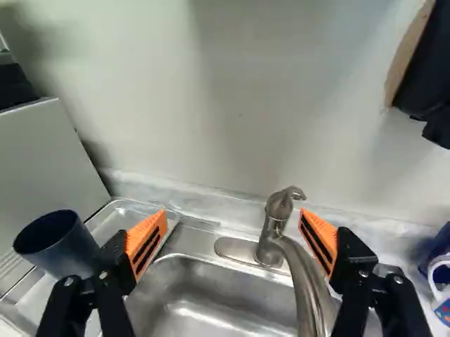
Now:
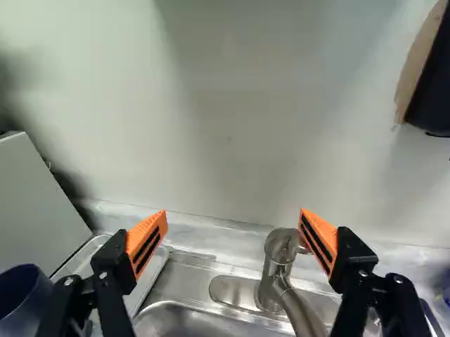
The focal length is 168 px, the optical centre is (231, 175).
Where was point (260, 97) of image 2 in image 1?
[270, 78]
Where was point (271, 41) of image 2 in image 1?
[284, 28]
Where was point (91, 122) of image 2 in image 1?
[116, 94]
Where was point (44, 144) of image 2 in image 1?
[69, 113]
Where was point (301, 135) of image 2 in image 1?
[304, 114]
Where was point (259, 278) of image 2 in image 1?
[258, 240]
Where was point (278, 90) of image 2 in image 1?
[286, 72]
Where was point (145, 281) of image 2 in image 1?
hidden
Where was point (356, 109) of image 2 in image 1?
[352, 93]
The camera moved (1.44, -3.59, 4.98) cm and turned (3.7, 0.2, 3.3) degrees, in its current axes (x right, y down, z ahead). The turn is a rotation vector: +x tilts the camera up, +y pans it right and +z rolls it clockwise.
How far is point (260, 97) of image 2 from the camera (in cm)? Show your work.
In image 1: (270, 78)
Lens distortion: small
Corrected for the turn = (270, 78) rotated by (-3.7, -0.2, -3.3) degrees = (263, 90)
Shift in y = 90 - 97 = -7 px, too small to triangulate
Estimated depth: about 25.0 cm
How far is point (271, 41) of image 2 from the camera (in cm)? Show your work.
In image 1: (284, 28)
Lens distortion: small
Corrected for the turn = (284, 28) rotated by (-3.7, -0.2, -3.3) degrees = (273, 44)
Shift in y = 44 - 41 = 3 px, too small to triangulate
Estimated depth: about 21.3 cm
